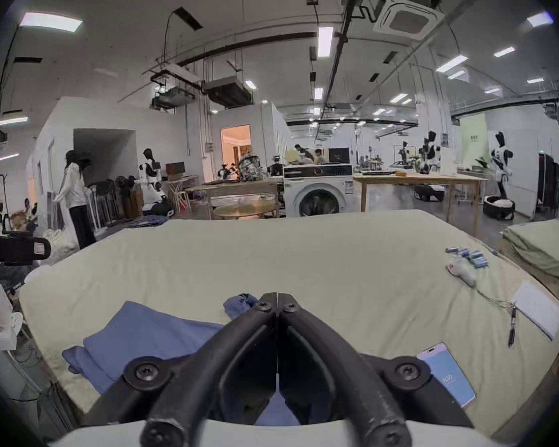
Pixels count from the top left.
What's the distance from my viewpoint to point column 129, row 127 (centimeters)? That's 355 cm.
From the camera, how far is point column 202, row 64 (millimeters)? The camera is 4537 mm from point column 202, row 64.
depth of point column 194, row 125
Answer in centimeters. Maybe 553 cm.
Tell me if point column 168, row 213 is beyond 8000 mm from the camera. No
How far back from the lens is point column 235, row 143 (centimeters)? Close to 645 cm.
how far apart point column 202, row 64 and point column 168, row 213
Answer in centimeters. That's roughly 530 cm.
